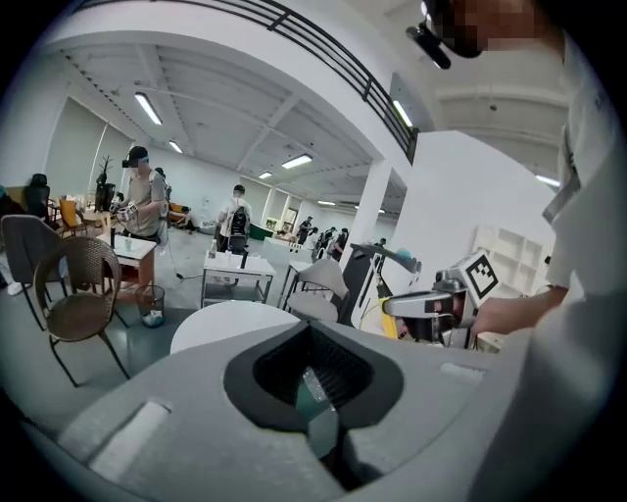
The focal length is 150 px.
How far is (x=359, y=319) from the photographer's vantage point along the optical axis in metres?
1.343

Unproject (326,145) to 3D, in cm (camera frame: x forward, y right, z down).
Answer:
(252.4, 35.4, -198.9)

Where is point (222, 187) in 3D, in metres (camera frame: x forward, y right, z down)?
(4.684, -3.106, -2.166)

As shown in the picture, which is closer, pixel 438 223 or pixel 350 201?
pixel 438 223

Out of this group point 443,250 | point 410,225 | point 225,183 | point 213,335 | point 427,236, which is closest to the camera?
point 213,335

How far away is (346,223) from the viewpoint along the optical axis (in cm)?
543.2

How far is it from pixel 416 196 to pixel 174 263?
4.709m

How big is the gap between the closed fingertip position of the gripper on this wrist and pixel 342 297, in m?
1.273

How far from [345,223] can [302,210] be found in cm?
169.7

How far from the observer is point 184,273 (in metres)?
2.057

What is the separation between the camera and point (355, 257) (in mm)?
1519

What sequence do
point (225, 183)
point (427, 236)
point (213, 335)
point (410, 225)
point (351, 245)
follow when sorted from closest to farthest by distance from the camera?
point (213, 335) → point (351, 245) → point (427, 236) → point (410, 225) → point (225, 183)

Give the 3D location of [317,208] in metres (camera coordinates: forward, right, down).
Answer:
(5.530, 0.356, -1.504)

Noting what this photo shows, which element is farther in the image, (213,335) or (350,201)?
(350,201)

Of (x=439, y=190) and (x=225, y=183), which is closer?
(x=439, y=190)

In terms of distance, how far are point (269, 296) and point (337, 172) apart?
3.248 metres

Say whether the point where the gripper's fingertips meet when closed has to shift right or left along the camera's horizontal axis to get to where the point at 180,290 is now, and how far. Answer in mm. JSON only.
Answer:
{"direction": "left", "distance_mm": 1800}

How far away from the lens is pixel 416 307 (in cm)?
17.3

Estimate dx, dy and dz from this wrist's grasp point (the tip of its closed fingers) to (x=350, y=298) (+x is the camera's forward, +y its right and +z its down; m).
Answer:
(1.366, 0.432, 0.489)

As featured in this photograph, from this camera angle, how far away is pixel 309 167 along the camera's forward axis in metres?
3.810

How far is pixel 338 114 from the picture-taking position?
133.0cm

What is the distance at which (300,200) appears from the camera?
17.742ft

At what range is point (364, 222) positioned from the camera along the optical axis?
2070mm

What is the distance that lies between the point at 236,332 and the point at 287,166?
369.8 centimetres

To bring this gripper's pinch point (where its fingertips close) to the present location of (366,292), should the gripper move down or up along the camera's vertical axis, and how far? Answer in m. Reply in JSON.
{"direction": "down", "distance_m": 0.395}

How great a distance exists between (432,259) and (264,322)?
2615mm

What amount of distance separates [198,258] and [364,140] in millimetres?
3753
